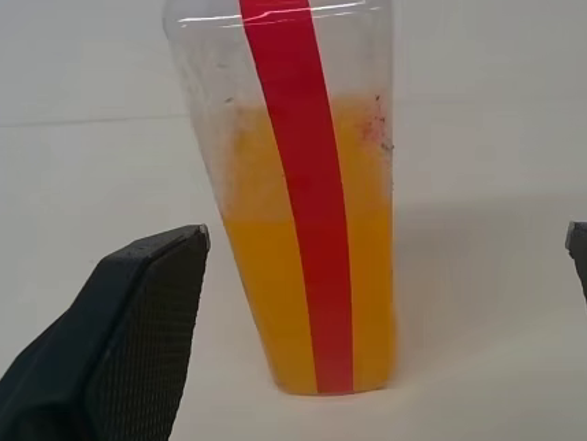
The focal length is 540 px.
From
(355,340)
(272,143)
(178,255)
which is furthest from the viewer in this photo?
(355,340)

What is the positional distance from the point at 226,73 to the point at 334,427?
0.380ft

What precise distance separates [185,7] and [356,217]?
6.0 cm

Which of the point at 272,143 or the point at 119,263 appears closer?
the point at 119,263

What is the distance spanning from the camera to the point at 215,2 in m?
0.10

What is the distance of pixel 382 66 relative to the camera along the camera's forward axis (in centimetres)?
10.6

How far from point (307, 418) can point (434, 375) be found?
44mm

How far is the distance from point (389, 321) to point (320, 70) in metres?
0.08

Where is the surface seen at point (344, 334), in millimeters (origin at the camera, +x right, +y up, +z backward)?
(15, -33, -158)

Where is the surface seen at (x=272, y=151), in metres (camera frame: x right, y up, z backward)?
(-0.004, 0.015, -0.116)

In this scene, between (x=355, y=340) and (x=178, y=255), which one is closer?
(x=178, y=255)

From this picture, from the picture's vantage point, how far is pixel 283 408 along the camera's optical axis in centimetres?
17.6

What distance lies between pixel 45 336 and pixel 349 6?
7.3cm

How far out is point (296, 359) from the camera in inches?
6.51

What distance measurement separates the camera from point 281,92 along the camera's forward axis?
10.7 cm

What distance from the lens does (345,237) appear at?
5.21 inches

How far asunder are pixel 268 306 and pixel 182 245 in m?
0.06

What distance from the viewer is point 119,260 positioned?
0.08m

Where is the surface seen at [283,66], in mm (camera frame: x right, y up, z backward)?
(-2, 30, -104)

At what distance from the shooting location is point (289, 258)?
13.7 centimetres

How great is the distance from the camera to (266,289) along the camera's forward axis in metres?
0.14

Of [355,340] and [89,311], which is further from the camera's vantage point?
[355,340]

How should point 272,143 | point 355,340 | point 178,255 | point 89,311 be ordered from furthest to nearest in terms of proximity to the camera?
1. point 355,340
2. point 272,143
3. point 178,255
4. point 89,311
